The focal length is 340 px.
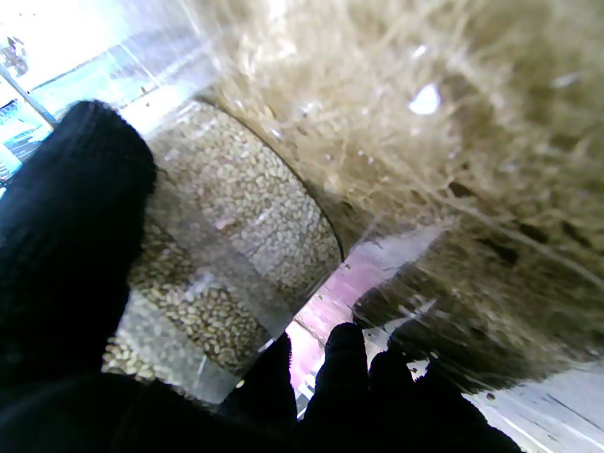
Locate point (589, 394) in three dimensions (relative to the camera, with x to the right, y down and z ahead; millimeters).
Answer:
(66, 38, 73)

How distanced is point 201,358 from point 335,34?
2.99 inches

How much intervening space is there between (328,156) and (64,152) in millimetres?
53

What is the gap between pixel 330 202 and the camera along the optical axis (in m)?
0.096

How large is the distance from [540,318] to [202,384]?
0.079 metres

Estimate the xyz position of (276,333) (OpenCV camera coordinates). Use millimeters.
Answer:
(-7, 31, 99)

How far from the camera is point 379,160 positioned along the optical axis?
0.225 ft

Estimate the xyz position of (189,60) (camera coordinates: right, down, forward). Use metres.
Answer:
(-0.031, -0.045, 0.097)

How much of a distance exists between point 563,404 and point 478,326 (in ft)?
0.101

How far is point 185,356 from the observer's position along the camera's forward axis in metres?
0.083

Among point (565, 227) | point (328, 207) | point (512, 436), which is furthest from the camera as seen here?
point (512, 436)

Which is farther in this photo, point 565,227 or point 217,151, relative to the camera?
point 217,151

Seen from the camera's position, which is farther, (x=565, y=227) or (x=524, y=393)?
(x=524, y=393)

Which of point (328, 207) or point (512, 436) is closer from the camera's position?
point (328, 207)

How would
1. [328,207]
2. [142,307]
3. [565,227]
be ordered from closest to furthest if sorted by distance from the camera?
[565,227]
[142,307]
[328,207]

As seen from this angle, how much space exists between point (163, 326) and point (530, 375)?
0.093 metres

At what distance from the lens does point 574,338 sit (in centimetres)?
6.4

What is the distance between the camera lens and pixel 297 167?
0.095m

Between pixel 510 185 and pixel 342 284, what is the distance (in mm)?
97

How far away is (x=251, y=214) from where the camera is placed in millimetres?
93

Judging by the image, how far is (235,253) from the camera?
90mm

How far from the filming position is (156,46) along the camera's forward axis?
105 millimetres

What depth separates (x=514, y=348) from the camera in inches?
3.22
